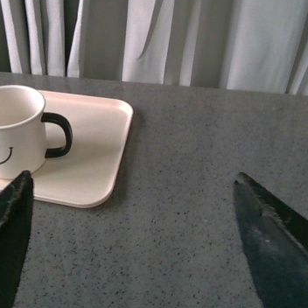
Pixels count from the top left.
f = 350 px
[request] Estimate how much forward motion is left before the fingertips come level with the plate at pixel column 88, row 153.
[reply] 301 mm
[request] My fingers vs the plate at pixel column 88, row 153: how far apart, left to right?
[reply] left: 32 mm
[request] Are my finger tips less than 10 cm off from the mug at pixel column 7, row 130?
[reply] nope
